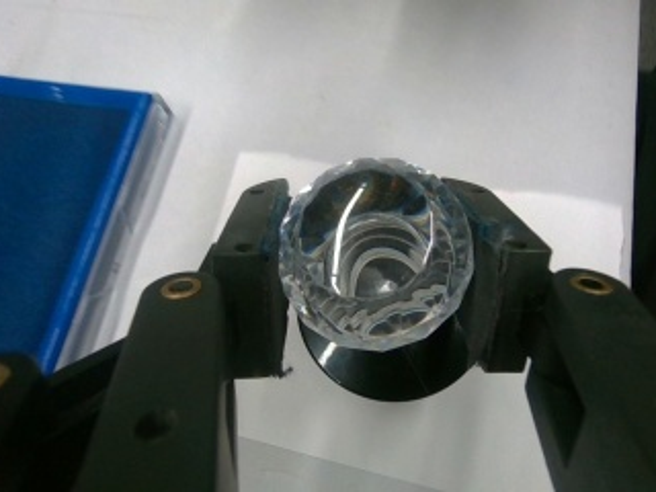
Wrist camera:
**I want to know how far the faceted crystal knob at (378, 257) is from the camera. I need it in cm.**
9.6 centimetres

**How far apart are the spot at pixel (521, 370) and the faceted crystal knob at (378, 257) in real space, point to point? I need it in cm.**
3.7 centimetres

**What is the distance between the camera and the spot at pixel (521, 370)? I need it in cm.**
8.9 centimetres

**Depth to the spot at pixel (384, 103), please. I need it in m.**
0.184 metres

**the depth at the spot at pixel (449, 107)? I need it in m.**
0.180 metres

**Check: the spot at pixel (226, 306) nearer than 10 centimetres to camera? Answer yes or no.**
Yes

